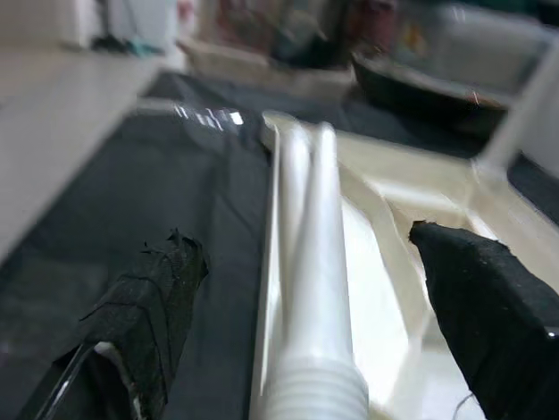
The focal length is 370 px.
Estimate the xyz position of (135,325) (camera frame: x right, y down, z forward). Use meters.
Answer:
(-0.025, 0.020, 0.064)

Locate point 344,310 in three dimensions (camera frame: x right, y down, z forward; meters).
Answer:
(0.038, 0.059, 0.212)

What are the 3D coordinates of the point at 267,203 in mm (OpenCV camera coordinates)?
(-13, -7, 386)

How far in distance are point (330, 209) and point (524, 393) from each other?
0.249 metres

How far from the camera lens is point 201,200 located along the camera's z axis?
0.372 meters

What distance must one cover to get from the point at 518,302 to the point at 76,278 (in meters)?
0.275

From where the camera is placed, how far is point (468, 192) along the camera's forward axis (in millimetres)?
482

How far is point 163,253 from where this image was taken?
8.4 centimetres

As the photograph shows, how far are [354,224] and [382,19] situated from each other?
814mm

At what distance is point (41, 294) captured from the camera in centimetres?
24.5

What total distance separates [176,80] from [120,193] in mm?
391

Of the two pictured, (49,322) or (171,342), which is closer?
(171,342)

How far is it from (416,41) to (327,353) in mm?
818

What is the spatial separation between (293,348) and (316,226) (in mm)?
120

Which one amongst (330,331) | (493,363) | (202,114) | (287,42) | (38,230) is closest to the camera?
(493,363)

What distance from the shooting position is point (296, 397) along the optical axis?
150 mm

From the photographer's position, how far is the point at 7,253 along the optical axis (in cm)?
26.6

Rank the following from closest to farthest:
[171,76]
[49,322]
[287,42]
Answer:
1. [49,322]
2. [171,76]
3. [287,42]

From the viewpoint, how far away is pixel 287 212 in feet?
1.061

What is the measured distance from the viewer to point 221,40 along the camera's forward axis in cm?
100.8

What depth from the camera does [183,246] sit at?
9.0 cm

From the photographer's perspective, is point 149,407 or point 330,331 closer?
point 149,407

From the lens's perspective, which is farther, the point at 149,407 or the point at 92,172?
the point at 92,172
